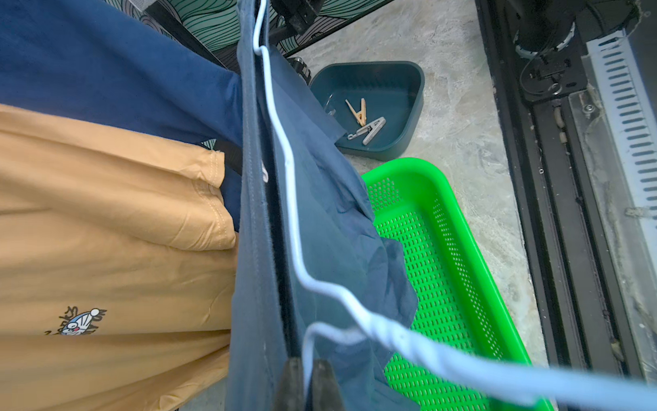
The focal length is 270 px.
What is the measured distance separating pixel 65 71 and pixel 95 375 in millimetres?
294

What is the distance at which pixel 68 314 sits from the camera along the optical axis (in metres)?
0.225

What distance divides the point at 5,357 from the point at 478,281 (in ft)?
1.578

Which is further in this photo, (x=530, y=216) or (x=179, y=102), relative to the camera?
(x=530, y=216)

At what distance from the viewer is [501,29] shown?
20.21 inches

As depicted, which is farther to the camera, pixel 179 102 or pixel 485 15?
pixel 485 15

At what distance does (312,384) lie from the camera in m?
0.077

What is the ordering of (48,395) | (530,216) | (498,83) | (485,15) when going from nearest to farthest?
1. (48,395)
2. (530,216)
3. (498,83)
4. (485,15)

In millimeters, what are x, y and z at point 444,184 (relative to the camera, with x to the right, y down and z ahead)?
(158, -26, 396)

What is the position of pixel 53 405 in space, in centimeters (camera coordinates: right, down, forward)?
(-30.2, 20.5, 26.2)

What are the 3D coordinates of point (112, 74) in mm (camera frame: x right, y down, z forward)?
(-166, -94, 196)

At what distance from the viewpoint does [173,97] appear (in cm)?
21.9

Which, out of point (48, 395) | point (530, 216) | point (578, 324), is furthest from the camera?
point (530, 216)

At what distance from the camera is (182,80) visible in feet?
0.708

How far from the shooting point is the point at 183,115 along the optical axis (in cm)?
23.6

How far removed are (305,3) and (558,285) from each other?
1.463 ft

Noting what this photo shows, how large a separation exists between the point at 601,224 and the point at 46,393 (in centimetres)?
66.2

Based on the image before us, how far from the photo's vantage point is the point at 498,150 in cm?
46.1

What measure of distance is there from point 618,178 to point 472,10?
366 millimetres

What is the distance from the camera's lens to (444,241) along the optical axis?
433mm

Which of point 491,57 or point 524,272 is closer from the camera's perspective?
point 524,272

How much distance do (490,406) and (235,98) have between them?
1.538ft

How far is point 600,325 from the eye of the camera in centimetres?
35.2
